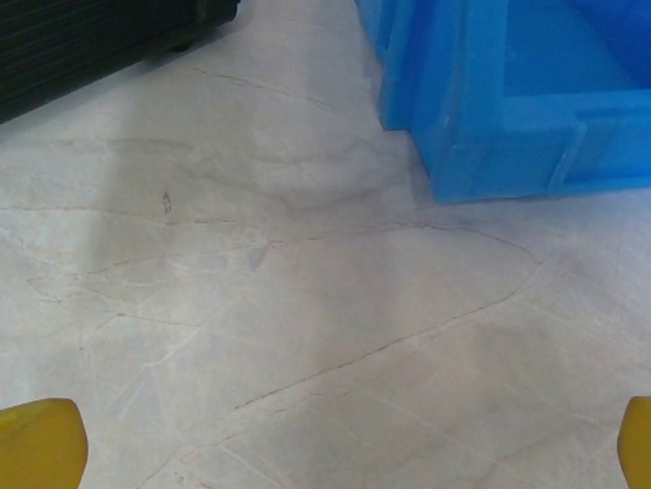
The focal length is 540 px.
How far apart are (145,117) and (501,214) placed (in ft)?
0.494

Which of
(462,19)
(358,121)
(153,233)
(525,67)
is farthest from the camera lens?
(525,67)

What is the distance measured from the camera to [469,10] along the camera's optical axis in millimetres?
141

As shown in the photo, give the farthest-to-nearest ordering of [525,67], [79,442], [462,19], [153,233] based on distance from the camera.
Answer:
[525,67] > [153,233] > [462,19] > [79,442]

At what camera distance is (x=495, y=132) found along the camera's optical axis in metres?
0.153

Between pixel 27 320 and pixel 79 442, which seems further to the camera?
pixel 27 320

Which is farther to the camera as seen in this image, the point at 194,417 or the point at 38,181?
the point at 38,181

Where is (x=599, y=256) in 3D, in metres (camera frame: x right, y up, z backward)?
(0.103, -0.005, -0.196)

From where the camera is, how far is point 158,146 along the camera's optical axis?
21.4cm

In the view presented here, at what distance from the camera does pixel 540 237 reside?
200mm

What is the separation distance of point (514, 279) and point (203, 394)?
0.363 ft

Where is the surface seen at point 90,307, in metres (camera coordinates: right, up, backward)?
(-0.073, -0.019, -0.170)

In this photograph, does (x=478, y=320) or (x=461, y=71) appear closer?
(x=461, y=71)

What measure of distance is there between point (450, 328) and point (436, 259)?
2.8cm

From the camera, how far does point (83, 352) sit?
161 millimetres

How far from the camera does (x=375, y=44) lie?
253 mm

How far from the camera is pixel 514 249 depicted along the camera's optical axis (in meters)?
0.195

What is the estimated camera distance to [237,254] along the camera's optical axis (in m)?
0.186

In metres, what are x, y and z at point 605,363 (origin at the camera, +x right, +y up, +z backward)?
(0.091, -0.038, -0.170)

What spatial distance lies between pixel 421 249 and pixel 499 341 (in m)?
0.042

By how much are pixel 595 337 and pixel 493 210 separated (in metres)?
0.059

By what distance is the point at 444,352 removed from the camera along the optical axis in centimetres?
16.9

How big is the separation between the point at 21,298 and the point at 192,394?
0.211ft
